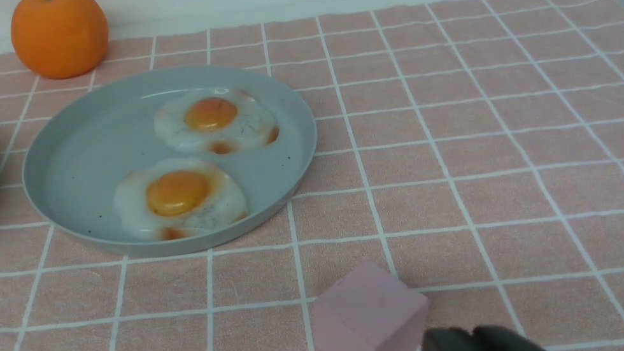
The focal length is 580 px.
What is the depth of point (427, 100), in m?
0.40
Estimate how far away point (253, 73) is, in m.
0.42
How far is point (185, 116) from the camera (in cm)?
40.5
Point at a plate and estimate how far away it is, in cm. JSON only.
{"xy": [95, 143], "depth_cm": 40.1}
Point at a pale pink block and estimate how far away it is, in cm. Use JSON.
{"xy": [369, 312], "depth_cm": 23.6}
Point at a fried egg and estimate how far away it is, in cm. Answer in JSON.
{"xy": [216, 121], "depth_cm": 39.4}
